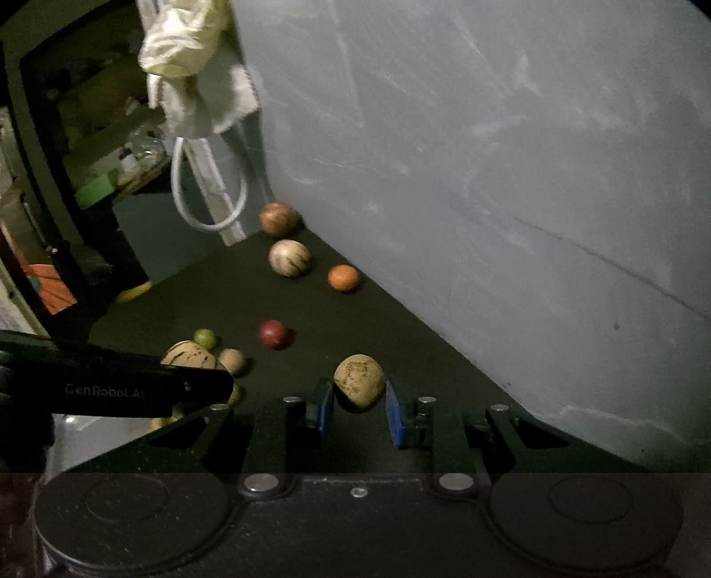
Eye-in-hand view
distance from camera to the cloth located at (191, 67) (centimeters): 40.6
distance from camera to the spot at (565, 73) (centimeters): 9.2
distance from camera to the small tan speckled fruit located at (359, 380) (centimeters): 13.5
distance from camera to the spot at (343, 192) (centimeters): 36.5
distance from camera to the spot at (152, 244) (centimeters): 106.4
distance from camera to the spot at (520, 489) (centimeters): 4.9
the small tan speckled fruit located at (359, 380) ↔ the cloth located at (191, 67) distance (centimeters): 59.4
